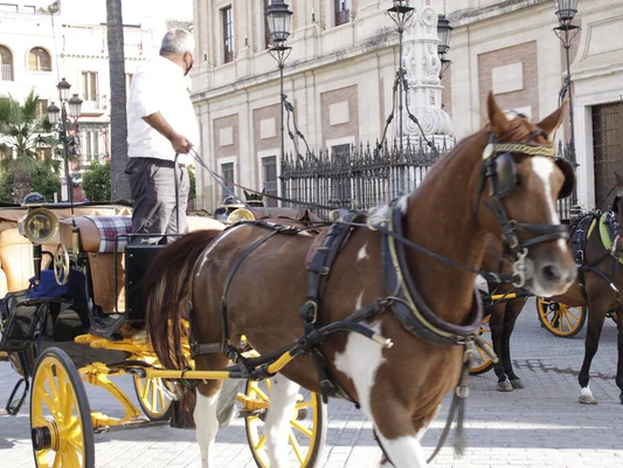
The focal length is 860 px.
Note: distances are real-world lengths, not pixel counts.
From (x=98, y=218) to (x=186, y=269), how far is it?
0.94 m

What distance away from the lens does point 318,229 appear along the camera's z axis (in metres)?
4.46

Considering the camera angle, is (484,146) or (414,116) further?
(414,116)

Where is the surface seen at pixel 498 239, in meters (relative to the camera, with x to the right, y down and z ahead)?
(0.71, 0.02, 3.27)

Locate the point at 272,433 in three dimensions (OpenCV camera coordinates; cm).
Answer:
(-20, 105, 456)

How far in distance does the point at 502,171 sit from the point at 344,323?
34.7 inches

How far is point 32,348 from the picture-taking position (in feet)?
19.5

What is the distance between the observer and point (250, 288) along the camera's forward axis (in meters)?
4.03

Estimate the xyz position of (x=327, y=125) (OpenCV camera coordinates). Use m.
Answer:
(0.52, -3.43, 27.37)

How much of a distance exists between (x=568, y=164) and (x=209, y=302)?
6.59 feet

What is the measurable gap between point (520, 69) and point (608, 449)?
16272 mm

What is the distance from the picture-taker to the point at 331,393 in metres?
3.70

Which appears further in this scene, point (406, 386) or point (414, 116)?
point (414, 116)

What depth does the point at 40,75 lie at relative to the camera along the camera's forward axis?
51462 mm

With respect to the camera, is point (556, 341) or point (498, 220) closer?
point (498, 220)

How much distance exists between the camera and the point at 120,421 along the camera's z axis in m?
5.13

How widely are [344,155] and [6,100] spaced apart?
22.6 meters

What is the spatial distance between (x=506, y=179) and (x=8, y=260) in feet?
14.7

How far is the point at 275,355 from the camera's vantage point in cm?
387

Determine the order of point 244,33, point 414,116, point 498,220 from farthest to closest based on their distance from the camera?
point 244,33, point 414,116, point 498,220

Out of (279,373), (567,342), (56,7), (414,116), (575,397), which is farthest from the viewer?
(56,7)

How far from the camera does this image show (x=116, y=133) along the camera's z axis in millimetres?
14802

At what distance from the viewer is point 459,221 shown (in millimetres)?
3362
